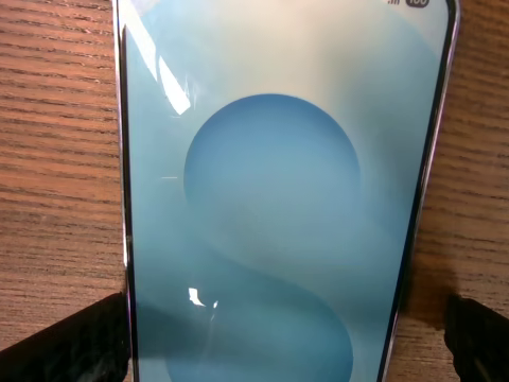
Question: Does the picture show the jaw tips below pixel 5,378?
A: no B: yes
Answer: A

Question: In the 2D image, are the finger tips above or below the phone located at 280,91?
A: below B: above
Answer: A

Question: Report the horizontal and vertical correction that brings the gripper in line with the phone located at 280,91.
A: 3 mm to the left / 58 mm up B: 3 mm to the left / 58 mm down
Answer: A

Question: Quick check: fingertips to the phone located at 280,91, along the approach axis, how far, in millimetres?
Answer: 11 mm

